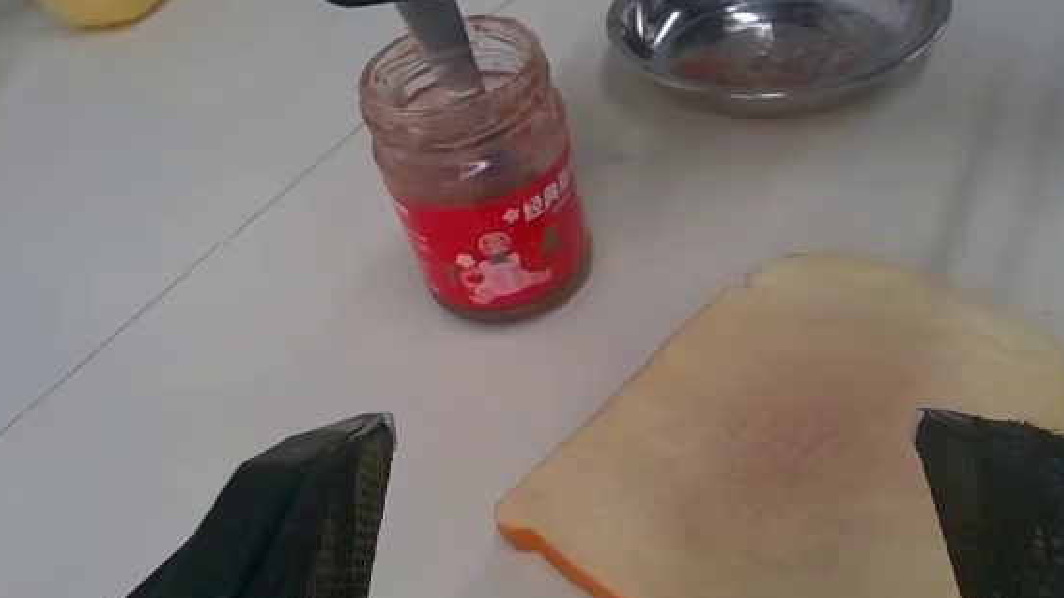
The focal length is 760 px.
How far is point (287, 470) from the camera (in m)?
0.075
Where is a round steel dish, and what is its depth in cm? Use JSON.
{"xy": [784, 22], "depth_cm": 34.7}
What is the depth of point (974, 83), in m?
0.310
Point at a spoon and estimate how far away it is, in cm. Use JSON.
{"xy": [441, 39], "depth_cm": 20.9}
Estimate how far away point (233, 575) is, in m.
0.062
